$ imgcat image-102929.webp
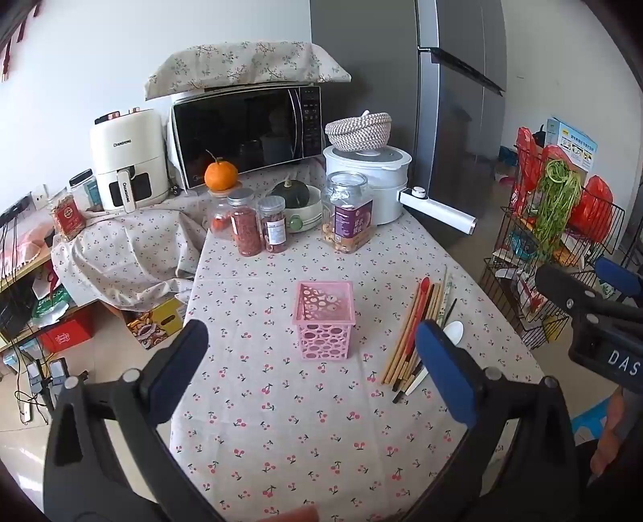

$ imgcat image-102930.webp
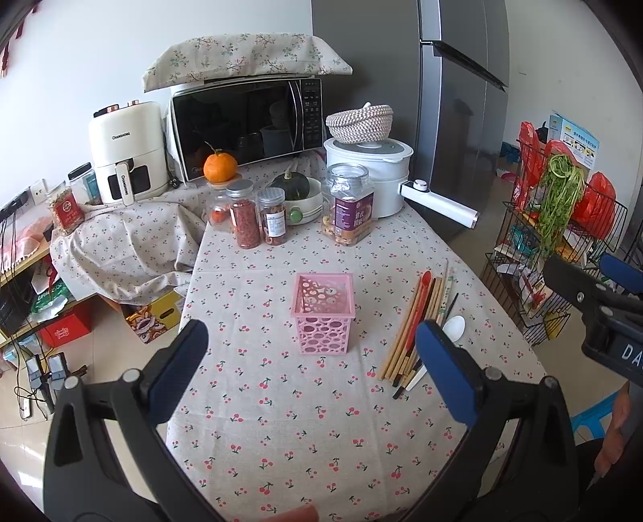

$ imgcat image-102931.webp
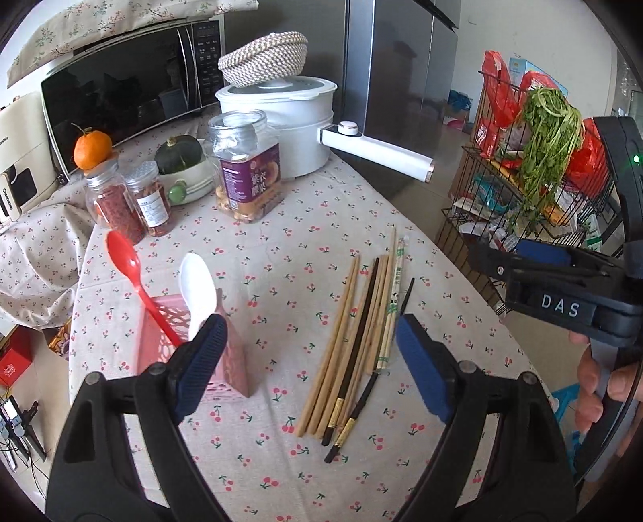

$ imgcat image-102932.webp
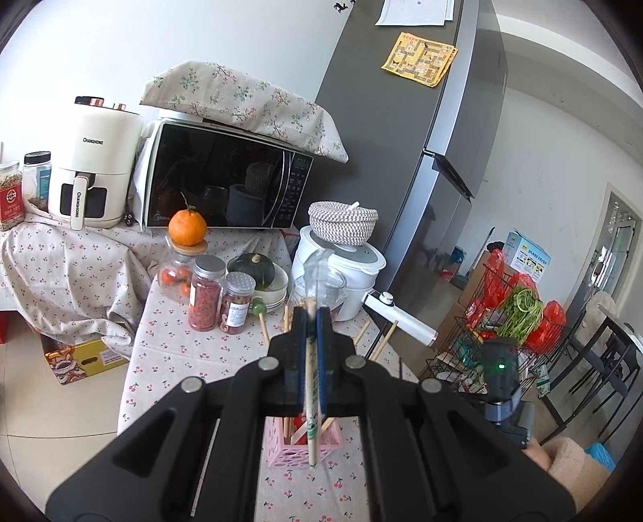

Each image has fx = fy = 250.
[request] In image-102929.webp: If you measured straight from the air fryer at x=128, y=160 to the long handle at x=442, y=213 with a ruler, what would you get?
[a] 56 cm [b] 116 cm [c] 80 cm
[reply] c
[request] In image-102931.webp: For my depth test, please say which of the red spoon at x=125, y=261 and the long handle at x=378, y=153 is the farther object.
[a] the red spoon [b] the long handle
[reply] b
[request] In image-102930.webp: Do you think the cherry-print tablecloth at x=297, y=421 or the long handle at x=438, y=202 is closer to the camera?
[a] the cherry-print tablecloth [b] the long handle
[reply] a
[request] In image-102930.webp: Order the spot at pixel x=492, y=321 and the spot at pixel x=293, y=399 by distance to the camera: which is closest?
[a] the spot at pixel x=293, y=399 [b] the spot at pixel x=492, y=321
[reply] a
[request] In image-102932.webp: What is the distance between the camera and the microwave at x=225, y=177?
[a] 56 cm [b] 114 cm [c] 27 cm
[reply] a
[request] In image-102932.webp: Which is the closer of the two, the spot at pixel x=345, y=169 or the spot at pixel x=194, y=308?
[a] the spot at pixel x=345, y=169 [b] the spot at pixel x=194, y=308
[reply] b
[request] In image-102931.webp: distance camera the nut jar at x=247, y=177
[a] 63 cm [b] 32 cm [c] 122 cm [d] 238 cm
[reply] b
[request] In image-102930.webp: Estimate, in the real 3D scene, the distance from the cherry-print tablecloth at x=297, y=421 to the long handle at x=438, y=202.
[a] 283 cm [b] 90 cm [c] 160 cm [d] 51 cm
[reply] d
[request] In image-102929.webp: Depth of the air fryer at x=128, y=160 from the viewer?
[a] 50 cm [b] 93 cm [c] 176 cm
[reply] a
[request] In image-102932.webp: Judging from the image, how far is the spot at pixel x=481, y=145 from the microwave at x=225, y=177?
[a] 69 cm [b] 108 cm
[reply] b
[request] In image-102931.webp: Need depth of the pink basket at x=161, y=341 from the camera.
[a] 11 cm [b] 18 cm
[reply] b
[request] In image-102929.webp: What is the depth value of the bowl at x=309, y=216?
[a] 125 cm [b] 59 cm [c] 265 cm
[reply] b
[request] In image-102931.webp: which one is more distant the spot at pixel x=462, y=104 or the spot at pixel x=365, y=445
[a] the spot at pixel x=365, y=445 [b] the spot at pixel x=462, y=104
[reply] b
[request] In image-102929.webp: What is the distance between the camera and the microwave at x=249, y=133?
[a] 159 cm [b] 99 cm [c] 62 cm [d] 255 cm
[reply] c
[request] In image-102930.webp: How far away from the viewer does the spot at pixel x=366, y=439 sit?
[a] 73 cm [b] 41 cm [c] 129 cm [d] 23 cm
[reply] d
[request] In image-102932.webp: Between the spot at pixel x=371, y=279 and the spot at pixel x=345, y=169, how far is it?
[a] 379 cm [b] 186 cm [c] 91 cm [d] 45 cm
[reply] d
